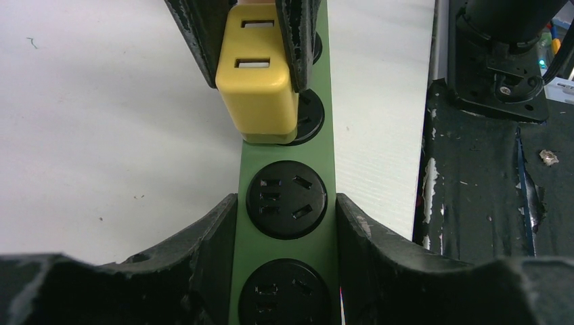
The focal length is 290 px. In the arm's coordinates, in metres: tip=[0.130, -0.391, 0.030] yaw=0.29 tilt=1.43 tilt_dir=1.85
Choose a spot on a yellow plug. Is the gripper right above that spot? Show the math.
Yellow plug: at (260, 97)
Where the gripper would land: (287, 200)
Offset right in the picture ~ -0.011 m
Offset up in the picture ~ 0.011 m
Picture right, in the arm's axes = (cos(yaw), sin(yaw)) = (cos(0.29), sin(0.29)) = (0.958, 0.286)
Picture up, in the arm's axes = (-sin(yaw), cos(yaw)) = (-0.286, 0.958)
Move = offset right * picture right + offset up * picture up = -0.011 * (0.958, 0.286) + 0.011 * (-0.286, 0.958) = (-0.014, 0.007) m
Target = tip + move = (0.130, -0.391) + (-0.014, 0.007) = (0.116, -0.384) m
Length of the move = sqrt((-0.014)**2 + 0.007**2) = 0.016 m
Lined up (within 0.02 m)? 0.016 < 0.02, so yes
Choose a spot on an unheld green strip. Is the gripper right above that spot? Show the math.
Unheld green strip: at (260, 248)
Where the gripper would land: (287, 200)
Offset right in the picture ~ -0.011 m
Offset up in the picture ~ -0.028 m
Picture right, in the arm's axes = (cos(yaw), sin(yaw)) = (cos(0.29), sin(0.29)) = (0.958, 0.286)
Picture up, in the arm's axes = (-sin(yaw), cos(yaw)) = (-0.286, 0.958)
Move = offset right * picture right + offset up * picture up = -0.011 * (0.958, 0.286) + (-0.028) * (-0.286, 0.958) = (-0.003, -0.030) m
Target = tip + move = (0.130, -0.391) + (-0.003, -0.030) = (0.127, -0.421) m
Length of the move = sqrt((-0.003)**2 + (-0.030)**2) = 0.030 m
Lined up (within 0.02 m)? 0.030 >= 0.02, so no
